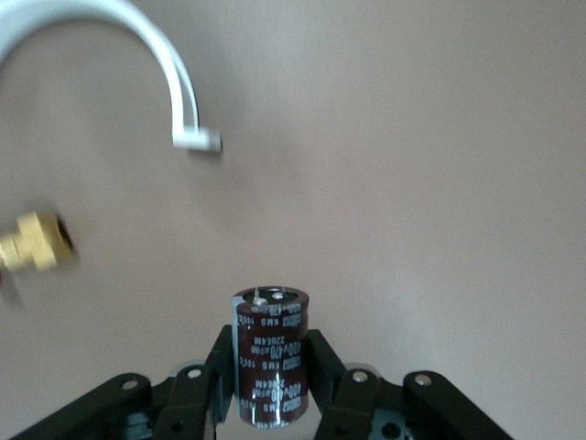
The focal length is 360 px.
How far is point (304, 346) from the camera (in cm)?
13.6
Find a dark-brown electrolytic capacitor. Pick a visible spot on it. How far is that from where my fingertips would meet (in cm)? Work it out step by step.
Where the fingertips would meet: pixel (273, 358), depth: about 16.4 cm
Dark-brown electrolytic capacitor: pixel (272, 368), depth: about 12.8 cm
Forward = object depth - fingertip depth = 12.8 - 16.4 = -3.6 cm
Right of the fingertips: about 0.2 cm
Down from the fingertips: about -1.0 cm
Distance = sqrt(forward^2 + right^2 + down^2) = sqrt((-3.6)^2 + 0.2^2 + (-1.0)^2) = 3.7 cm
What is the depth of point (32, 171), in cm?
26.4
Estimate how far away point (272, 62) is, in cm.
24.8
